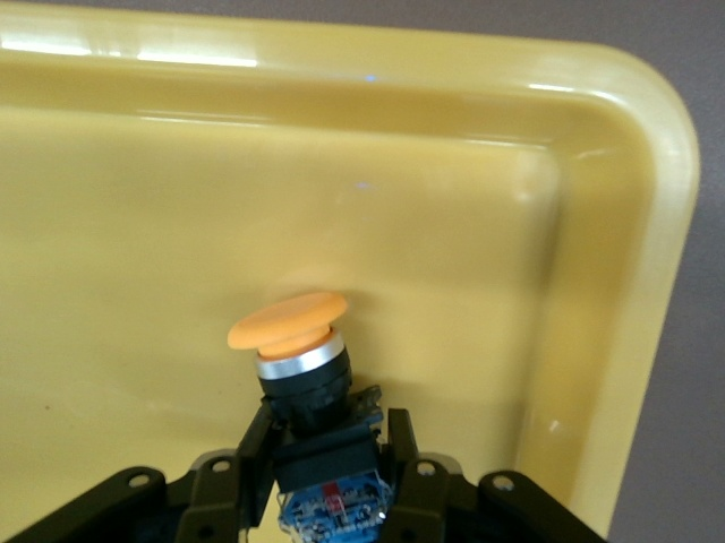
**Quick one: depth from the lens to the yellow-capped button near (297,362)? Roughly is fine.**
About 5 inches.

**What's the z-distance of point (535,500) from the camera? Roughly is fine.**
About 4 inches.

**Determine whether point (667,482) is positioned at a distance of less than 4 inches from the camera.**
No.

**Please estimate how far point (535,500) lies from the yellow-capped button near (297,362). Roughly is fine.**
About 3 inches.

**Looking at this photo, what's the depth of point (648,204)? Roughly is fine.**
About 5 inches.

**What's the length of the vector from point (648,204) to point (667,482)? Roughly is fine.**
About 5 inches.

